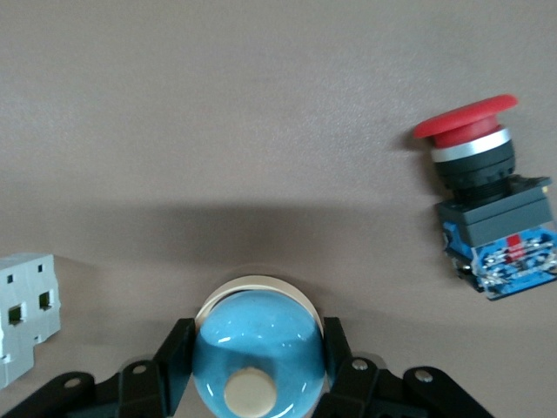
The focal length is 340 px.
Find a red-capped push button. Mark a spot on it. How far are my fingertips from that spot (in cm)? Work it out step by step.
Where the fingertips would meet: at (258, 333), depth ~ 16.4 cm
Red-capped push button: at (471, 122), depth ~ 12.6 cm
Forward = object depth - fingertip depth = 12.6 - 16.4 = -3.8 cm
Right of the fingertips ~ 8.3 cm
Down from the fingertips ~ -9.3 cm
Total distance = sqrt(forward**2 + right**2 + down**2) = sqrt((-3.8)**2 + 8.3**2 + (-9.3)**2) = 13.0 cm
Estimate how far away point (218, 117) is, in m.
0.162
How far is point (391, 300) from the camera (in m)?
0.166
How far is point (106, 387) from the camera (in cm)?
11.0
